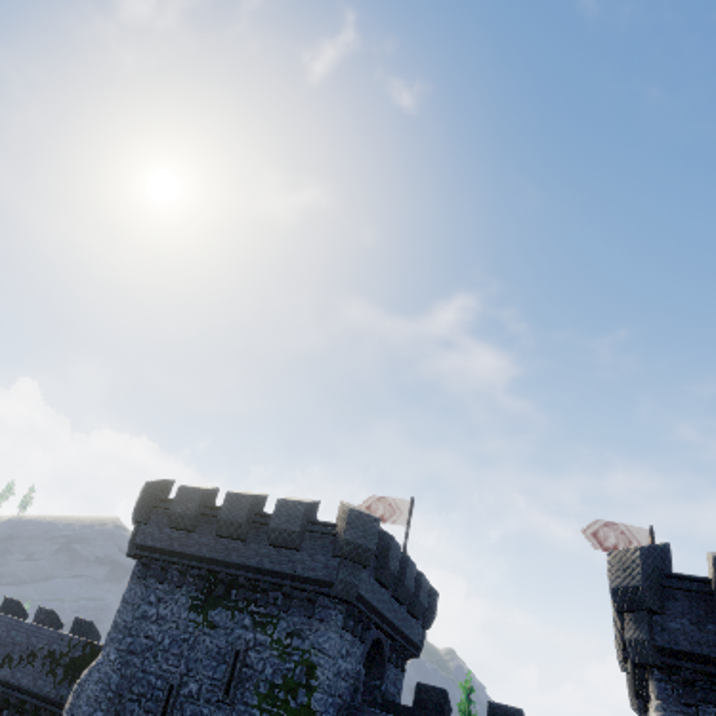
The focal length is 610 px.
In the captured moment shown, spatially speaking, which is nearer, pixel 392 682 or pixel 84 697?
pixel 84 697

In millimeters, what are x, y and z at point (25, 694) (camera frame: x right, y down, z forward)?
(-15591, 15569, 28173)

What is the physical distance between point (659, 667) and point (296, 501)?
12.8 meters

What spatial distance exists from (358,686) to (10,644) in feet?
58.3

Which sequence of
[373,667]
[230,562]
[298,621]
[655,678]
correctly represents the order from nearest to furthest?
[655,678], [298,621], [230,562], [373,667]

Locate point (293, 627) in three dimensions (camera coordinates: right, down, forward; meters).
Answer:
(-2.66, 9.99, 23.57)

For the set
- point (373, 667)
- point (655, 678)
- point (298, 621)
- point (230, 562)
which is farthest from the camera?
point (373, 667)

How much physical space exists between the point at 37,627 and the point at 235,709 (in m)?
13.5

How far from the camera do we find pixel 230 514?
25766mm

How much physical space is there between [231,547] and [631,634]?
14.4 meters

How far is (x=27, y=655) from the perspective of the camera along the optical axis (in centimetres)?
2909

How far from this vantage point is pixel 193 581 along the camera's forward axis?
84.4ft

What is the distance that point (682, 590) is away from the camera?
66.8 feet

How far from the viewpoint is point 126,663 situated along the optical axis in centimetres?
2467

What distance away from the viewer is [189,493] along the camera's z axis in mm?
26942

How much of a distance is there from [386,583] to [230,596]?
633 cm

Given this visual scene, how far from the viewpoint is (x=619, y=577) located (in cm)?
2106

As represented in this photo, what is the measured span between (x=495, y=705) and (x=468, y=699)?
7249 millimetres

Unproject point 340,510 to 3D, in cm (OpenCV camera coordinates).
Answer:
(-94, 608, 2503)

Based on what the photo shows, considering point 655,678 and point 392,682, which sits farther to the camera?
point 392,682

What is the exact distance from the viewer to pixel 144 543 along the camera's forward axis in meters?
26.8

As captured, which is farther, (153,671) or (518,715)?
(518,715)

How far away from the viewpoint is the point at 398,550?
2675 centimetres
